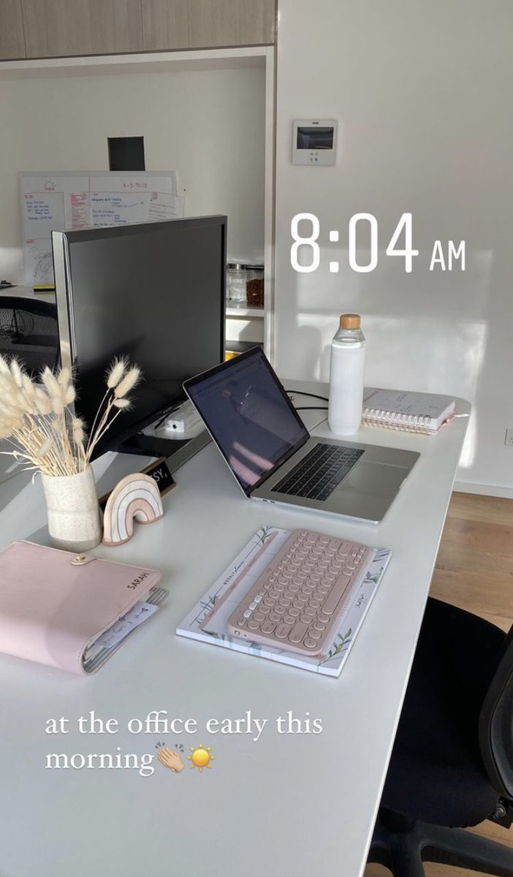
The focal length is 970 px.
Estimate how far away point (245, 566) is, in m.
1.303
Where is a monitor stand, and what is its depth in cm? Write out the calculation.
Position in the image: (165, 447)
Edges: (114, 448), (207, 443)
Apparent size = sqrt((207 - 114)^2 + (448 - 443)^2) = 93 px
Physical size ≈ 16.1 cm
Distance = focal length * physical size / apparent size = 970 * 16.1 / 93 = 167.9 cm
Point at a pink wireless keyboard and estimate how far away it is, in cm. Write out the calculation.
Position in the image: (302, 593)
Edges: (251, 640), (356, 542)
Apparent size = sqrt((356 - 251)^2 + (640 - 542)^2) = 144 px
Physical size ≈ 18.2 cm
Distance = focal length * physical size / apparent size = 970 * 18.2 / 144 = 122.6 cm
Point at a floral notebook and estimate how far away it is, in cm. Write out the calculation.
Position in the image: (242, 580)
Edges: (197, 604), (367, 609)
Apparent size = sqrt((367 - 197)^2 + (609 - 604)^2) = 170 px
Physical size ≈ 21.4 cm
Distance = focal length * physical size / apparent size = 970 * 21.4 / 170 = 122.1 cm
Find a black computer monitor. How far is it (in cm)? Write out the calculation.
Position in the image: (141, 310)
Edges: (102, 451), (166, 221)
Apparent size = sqrt((166 - 102)^2 + (451 - 221)^2) = 239 px
Physical size ≈ 38.1 cm
Distance = focal length * physical size / apparent size = 970 * 38.1 / 239 = 154.6 cm
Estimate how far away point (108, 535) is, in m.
1.350
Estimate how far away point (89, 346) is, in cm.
141.7
